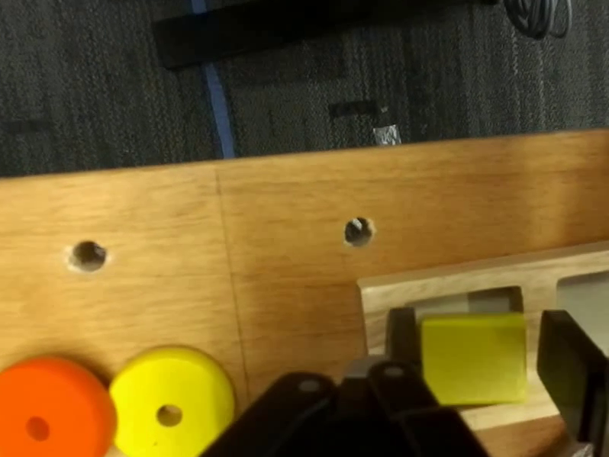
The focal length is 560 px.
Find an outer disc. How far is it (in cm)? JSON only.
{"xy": [53, 410], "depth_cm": 15.5}
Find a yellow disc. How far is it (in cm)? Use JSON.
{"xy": [172, 384], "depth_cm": 16.6}
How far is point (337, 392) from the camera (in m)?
0.124
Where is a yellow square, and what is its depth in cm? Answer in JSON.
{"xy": [474, 360], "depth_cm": 16.5}
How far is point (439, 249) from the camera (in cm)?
18.2
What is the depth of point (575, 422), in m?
0.140
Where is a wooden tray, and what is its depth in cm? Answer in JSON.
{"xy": [537, 268], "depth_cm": 17.6}
